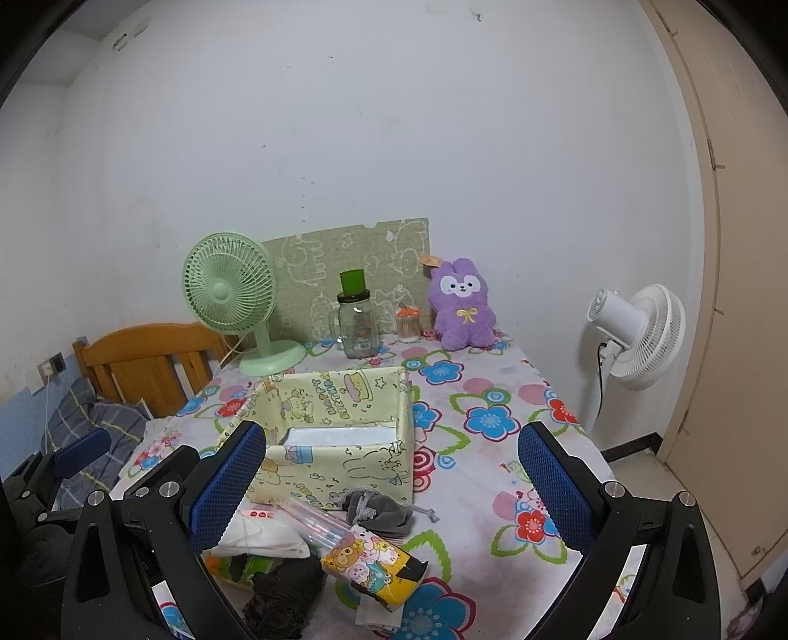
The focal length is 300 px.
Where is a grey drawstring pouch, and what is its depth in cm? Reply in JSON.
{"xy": [379, 510], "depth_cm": 23.1}
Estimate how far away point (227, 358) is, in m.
0.764
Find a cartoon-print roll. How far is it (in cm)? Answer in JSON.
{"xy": [372, 561], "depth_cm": 18.5}
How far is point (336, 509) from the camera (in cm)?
28.2
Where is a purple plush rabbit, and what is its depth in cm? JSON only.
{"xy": [461, 304], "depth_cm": 63.0}
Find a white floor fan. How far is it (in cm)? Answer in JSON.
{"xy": [636, 334], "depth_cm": 56.8}
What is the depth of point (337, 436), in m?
0.396
